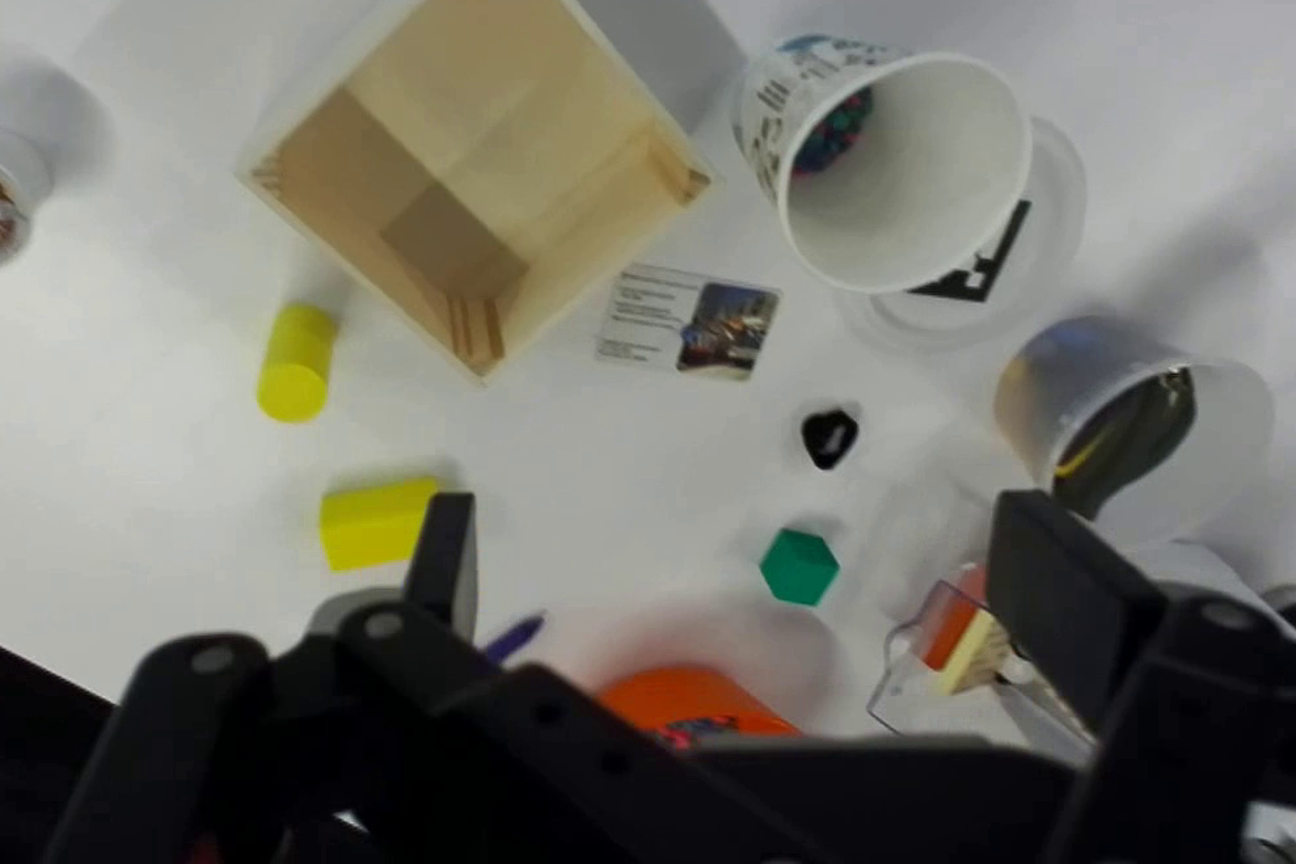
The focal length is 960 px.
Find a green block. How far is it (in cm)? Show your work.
Position in the image: (797, 567)
Edges: (782, 599), (817, 536)
Size in pixels = sqrt((817 - 782)**2 + (599 - 536)**2) = 72 px
True size ~ 4.1 cm
Distance from the camera = focal length * true size / size in pixels = 960 * 4.1 / 72 = 54.7 cm
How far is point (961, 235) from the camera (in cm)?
36.9
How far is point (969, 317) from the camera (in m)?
0.505
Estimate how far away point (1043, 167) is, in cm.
47.0
